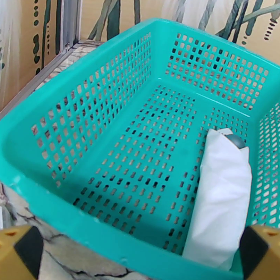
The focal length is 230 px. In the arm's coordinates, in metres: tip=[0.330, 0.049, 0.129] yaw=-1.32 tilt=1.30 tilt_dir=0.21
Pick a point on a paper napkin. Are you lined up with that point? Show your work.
Paper napkin: at (222, 200)
Where the gripper would land, going straight down: (126, 246)
Gap right in the image ≈ 0.106 m
Gap up in the image ≈ 0.071 m
Image right, in the arm's axes = (cos(yaw), sin(yaw)) = (cos(-1.32), sin(-1.32)) = (0.248, -0.969)
Image up, in the arm's axes = (-sin(yaw), cos(yaw)) = (0.969, 0.248)
Move = gap right * image right + gap up * image up = 0.106 * (0.248, -0.969) + 0.071 * (0.969, 0.248) = (0.095, -0.085) m
Target = tip + move = (0.330, 0.049) + (0.095, -0.085) = (0.425, -0.036) m
Length of the move = sqrt(0.095^2 + (-0.085)^2) = 0.127 m
Lined up (within 0.02 m)? 0.127 >= 0.02, so no
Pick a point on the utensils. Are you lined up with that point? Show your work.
Utensils: at (236, 142)
Where the gripper would land, going straight down: (126, 246)
Gap right in the image ≈ 0.156 m
Gap up in the image ≈ 0.163 m
Image right, in the arm's axes = (cos(yaw), sin(yaw)) = (cos(-1.32), sin(-1.32)) = (0.248, -0.969)
Image up, in the arm's axes = (-sin(yaw), cos(yaw)) = (0.969, 0.248)
Move = gap right * image right + gap up * image up = 0.156 * (0.248, -0.969) + 0.163 * (0.969, 0.248) = (0.197, -0.111) m
Target = tip + move = (0.330, 0.049) + (0.197, -0.111) = (0.527, -0.062) m
Length of the move = sqrt(0.197^2 + (-0.111)^2) = 0.226 m
Lined up (within 0.02 m)? 0.226 >= 0.02, so no
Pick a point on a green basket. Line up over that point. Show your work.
Green basket: at (96, 95)
Where the gripper would land, going straight down: (126, 246)
Gap right in the image ≈ -0.030 m
Gap up in the image ≈ 0.162 m
Image right, in the arm's axes = (cos(yaw), sin(yaw)) = (cos(-1.32), sin(-1.32)) = (0.248, -0.969)
Image up, in the arm's axes = (-sin(yaw), cos(yaw)) = (0.969, 0.248)
Move = gap right * image right + gap up * image up = -0.030 * (0.248, -0.969) + 0.162 * (0.969, 0.248) = (0.150, 0.069) m
Target = tip + move = (0.330, 0.049) + (0.150, 0.069) = (0.480, 0.118) m
Length of the move = sqrt(0.150^2 + 0.069^2) = 0.165 m
Lined up before moving (within 0.02 m)? 0.165 >= 0.02, so no
